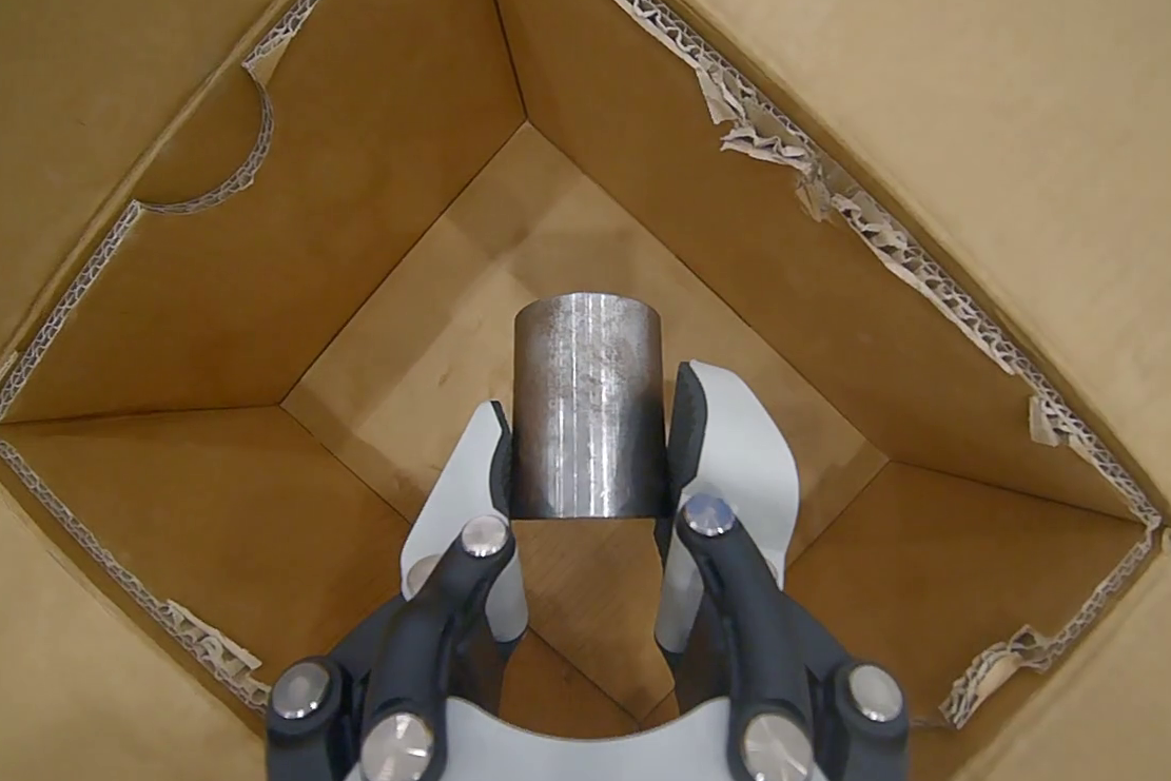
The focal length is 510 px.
Quick check: width of the short dull-grey metal cylinder?
Answer: It's about 3.4 centimetres across.
Could you work out the distance between the short dull-grey metal cylinder at pixel (x=586, y=353) and the cardboard box at pixel (x=937, y=144)?
Answer: Approximately 12.0 centimetres.
Which has more distance from the camera: the cardboard box or the short dull-grey metal cylinder?
Answer: The cardboard box sits farther back.
